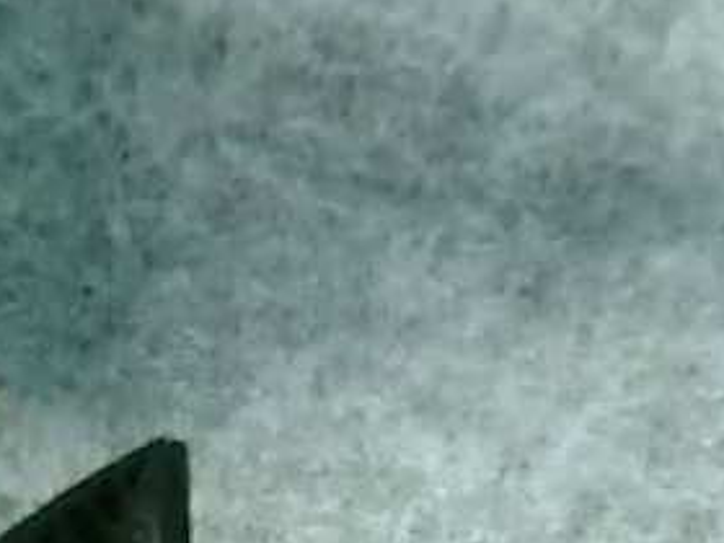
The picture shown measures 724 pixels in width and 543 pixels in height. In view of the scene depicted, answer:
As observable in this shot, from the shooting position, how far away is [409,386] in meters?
0.13

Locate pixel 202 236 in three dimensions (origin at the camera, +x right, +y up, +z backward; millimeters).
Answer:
(-17, 4, -121)

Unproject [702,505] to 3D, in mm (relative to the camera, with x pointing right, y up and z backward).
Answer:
(38, -27, -136)

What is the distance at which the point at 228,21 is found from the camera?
11.3cm

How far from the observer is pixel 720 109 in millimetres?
120

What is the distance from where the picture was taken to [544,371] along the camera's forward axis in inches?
5.06

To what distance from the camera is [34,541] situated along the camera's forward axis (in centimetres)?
10.4

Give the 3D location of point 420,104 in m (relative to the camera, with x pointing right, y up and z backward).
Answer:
(0.006, 0.017, -0.117)

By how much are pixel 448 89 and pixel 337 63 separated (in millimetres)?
11

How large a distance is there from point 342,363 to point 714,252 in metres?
0.04

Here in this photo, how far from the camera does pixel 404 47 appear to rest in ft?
0.38

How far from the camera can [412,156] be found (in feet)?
0.39

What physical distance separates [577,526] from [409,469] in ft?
0.07

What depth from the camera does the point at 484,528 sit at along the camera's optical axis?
13.5 cm

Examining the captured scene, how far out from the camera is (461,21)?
11.5 cm

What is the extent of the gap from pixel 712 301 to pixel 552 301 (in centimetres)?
1.7

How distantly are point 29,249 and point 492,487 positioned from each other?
5.8 centimetres

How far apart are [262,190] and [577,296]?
3.6cm
